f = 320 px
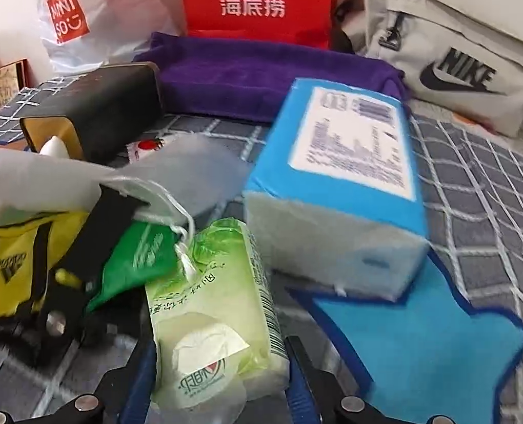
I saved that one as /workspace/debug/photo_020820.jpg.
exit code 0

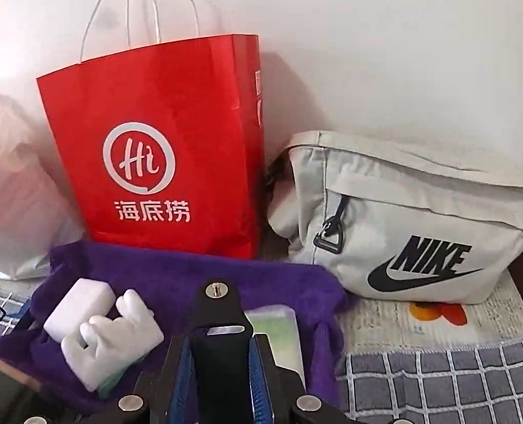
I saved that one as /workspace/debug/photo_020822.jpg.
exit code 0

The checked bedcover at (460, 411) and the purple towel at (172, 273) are 362 millimeters apart.
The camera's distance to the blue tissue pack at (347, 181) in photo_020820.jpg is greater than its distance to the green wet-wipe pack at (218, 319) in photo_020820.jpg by 50 millimeters.
